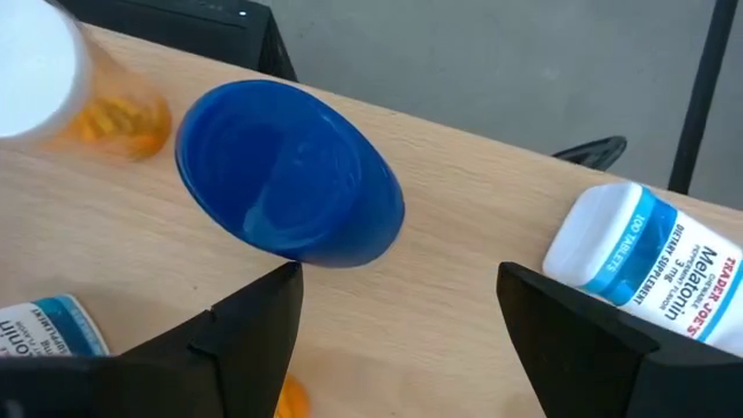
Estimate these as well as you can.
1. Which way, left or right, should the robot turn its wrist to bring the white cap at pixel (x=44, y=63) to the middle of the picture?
Left
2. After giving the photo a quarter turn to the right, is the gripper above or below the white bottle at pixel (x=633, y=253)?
Above
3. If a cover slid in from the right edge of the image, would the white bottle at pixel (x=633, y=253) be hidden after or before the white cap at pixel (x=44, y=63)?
Before
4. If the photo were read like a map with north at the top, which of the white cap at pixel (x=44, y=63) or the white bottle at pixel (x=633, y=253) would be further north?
The white cap
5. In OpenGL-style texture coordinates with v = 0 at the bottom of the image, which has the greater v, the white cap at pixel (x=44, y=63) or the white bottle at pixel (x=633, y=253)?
The white cap
